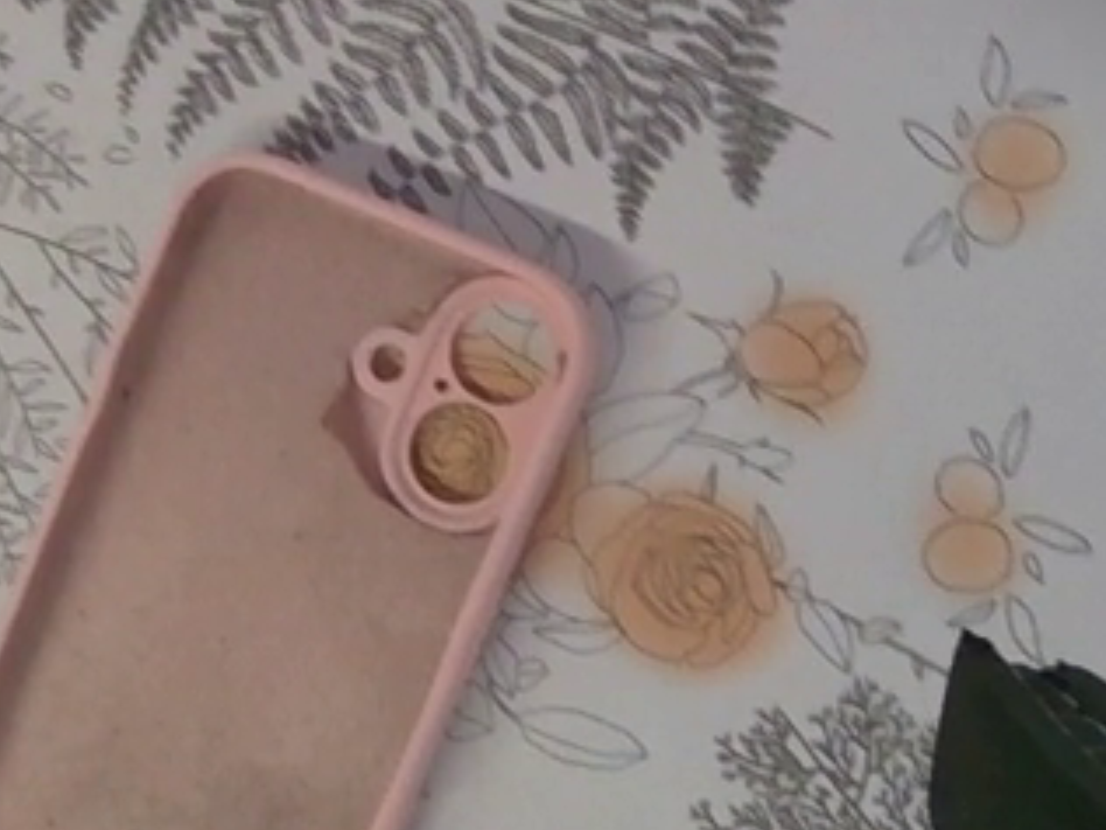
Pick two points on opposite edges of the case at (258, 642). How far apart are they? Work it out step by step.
True size ≈ 7.5 cm
Edge pixels: (37, 550), (444, 720)
Size in the image = √((444 - 37)² + (720 - 550)²) = 441 px
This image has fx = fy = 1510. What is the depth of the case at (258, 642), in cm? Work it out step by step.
Distance = focal length · true size / size in the image = 1510 · 7.5 / 441 = 25.7 cm
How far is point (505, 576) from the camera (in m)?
0.238
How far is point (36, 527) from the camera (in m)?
0.254
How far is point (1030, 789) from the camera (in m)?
0.088
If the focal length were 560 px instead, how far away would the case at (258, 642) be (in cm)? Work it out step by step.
Distance = focal length · true size / size in the image = 560 · 7.5 / 441 = 9.5 cm
